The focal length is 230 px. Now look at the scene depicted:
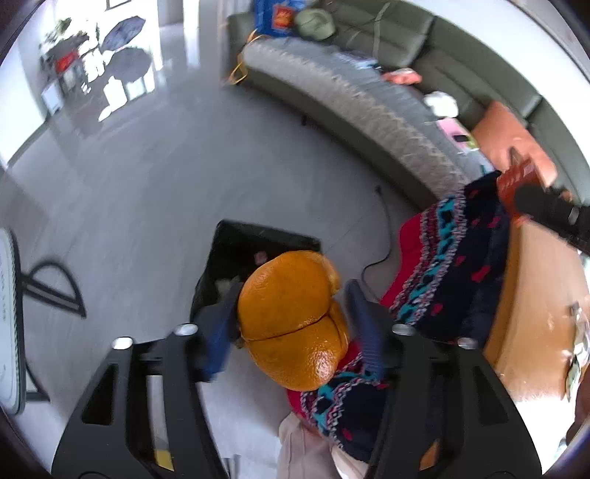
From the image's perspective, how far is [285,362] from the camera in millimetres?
87

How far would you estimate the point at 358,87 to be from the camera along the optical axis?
0.81 m

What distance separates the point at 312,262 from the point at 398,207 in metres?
1.13

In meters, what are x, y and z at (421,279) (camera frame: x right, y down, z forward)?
(0.361, 0.124, 0.582)

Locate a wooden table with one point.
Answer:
(535,295)

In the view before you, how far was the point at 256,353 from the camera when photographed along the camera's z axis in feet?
0.30

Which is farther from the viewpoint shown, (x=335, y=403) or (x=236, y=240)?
(x=236, y=240)

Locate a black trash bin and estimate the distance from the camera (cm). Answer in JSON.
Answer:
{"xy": [258, 240], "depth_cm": 70.0}

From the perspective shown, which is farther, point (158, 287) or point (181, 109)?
point (181, 109)

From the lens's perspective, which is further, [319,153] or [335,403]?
[319,153]

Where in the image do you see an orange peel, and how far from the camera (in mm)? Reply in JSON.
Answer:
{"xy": [291, 317], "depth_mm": 92}

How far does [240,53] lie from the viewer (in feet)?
3.47

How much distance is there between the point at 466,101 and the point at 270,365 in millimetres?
1435

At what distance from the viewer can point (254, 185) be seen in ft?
3.35

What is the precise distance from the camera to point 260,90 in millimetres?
1384

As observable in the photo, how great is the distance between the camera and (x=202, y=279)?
0.59 metres

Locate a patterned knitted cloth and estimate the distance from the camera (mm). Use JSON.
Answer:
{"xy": [461, 258], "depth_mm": 435}

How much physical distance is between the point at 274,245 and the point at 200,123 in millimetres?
994

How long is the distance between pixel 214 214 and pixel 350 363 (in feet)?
2.50

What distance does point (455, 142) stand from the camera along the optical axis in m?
0.75

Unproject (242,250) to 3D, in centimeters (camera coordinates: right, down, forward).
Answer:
(-18.8, 5.0, 78.4)

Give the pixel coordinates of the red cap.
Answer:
(516, 177)
